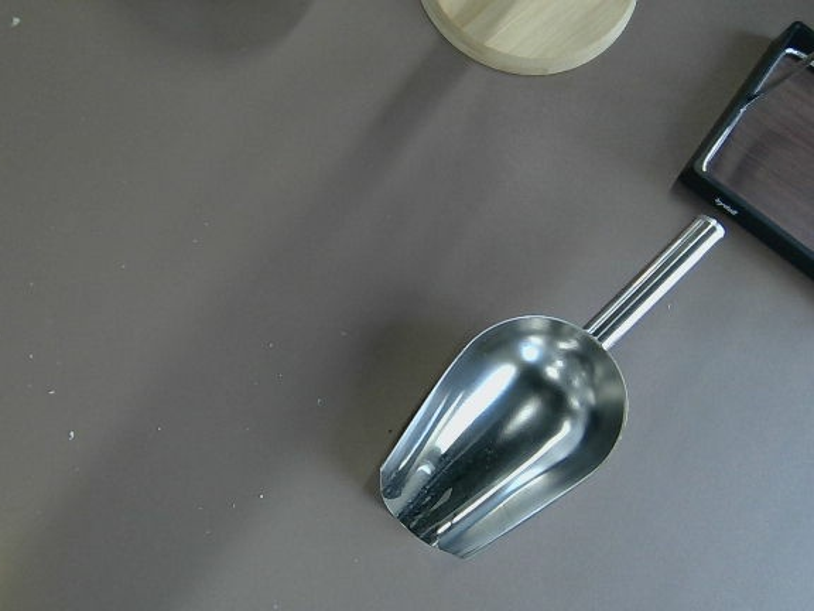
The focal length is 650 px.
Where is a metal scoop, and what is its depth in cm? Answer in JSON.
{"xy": [523, 416], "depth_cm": 37.1}
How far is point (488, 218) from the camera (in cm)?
40.7
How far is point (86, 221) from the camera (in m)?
0.388
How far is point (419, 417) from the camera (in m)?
0.366
